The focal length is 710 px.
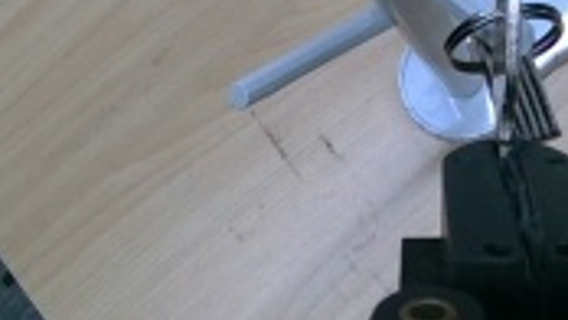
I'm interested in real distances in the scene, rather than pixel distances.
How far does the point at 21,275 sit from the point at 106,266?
0.05 m

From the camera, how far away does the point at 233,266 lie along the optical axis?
1.177 ft

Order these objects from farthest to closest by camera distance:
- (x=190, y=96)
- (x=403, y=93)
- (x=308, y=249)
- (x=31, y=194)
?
(x=31, y=194) > (x=190, y=96) > (x=308, y=249) > (x=403, y=93)

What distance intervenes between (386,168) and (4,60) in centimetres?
21.2

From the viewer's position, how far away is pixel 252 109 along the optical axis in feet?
1.19

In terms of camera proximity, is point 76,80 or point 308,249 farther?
point 76,80

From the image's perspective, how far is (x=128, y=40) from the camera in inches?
15.20

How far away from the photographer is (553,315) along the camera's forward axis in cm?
7.8

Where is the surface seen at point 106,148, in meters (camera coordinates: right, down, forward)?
(-0.087, -0.006, 0.385)

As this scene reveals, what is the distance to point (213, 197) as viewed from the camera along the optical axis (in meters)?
0.36

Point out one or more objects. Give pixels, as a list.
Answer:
- small key [523,102]

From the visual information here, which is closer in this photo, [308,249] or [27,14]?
[308,249]

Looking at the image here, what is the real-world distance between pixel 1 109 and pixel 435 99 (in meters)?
0.23

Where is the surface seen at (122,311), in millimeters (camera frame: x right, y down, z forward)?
(-77, 76, 376)

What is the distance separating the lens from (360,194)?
1.117 feet

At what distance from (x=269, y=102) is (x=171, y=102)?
0.168ft

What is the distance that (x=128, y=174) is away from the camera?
380 mm

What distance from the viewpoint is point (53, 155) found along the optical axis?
15.54 inches
